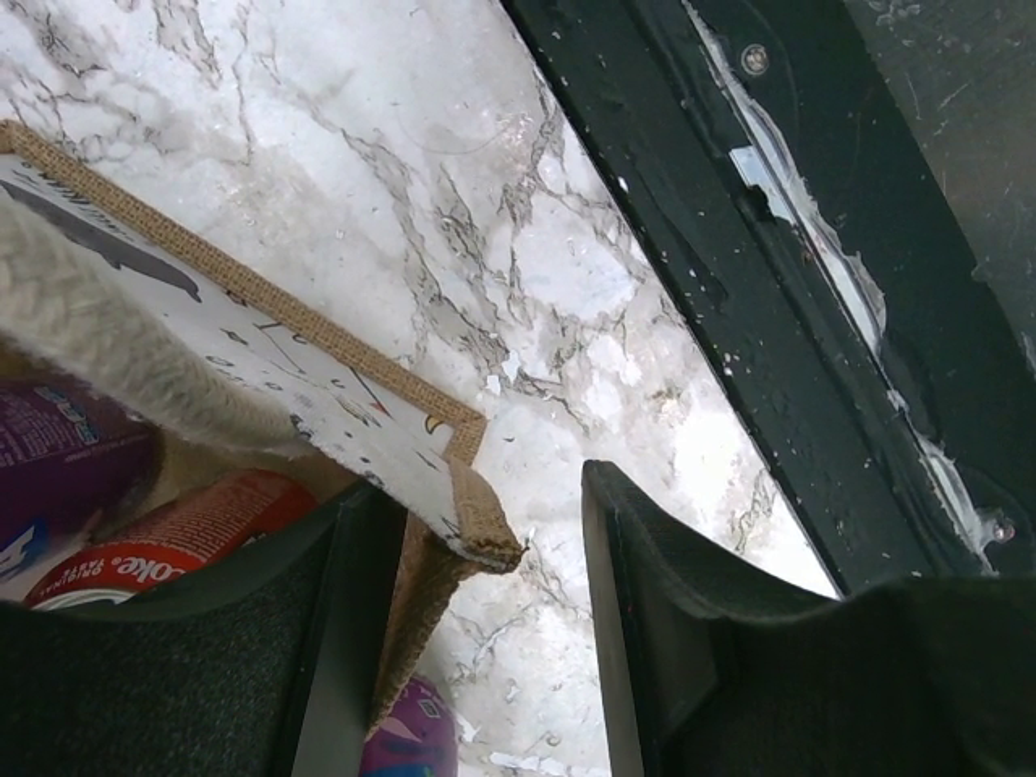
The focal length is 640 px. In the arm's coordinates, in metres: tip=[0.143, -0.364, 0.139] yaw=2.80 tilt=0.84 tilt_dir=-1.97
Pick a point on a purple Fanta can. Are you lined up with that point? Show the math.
Purple Fanta can: at (76, 454)
Spot straight below the gripper: (488, 429)
Offset right in the image: about -0.132 m
Offset up in the image: about 0.000 m
Image right, in the arm's axes = (cos(yaw), sin(yaw)) = (cos(2.80), sin(2.80)) = (-0.942, 0.335)
Image up, in the arm's axes = (-sin(yaw), cos(yaw)) = (-0.335, -0.942)
Move = offset right * image right + offset up * image up = -0.132 * (-0.942, 0.335) + 0.000 * (-0.335, -0.942) = (0.124, -0.044) m
Goal = tip + move = (0.143, -0.364) + (0.124, -0.044) = (0.267, -0.408) m
Length of the move = sqrt(0.124^2 + (-0.044)^2) = 0.132 m
Lined up (within 0.02 m)? 0.132 >= 0.02, so no
